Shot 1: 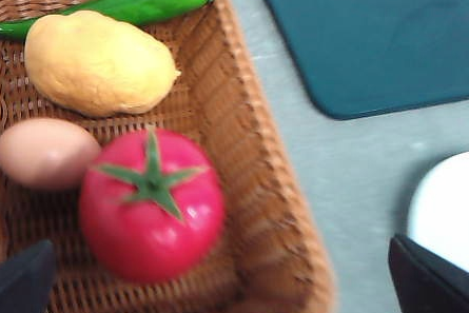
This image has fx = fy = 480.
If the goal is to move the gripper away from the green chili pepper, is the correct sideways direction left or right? Right
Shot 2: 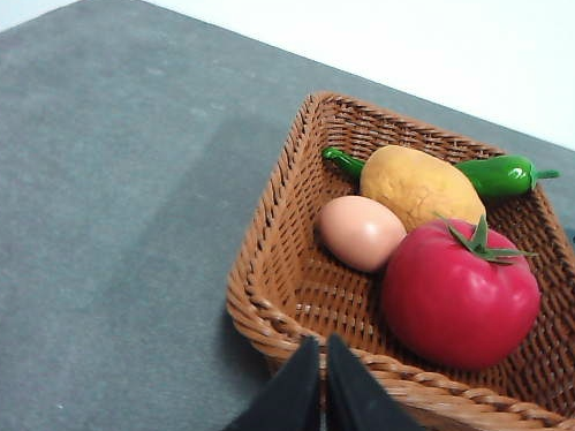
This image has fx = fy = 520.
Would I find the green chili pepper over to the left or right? Right
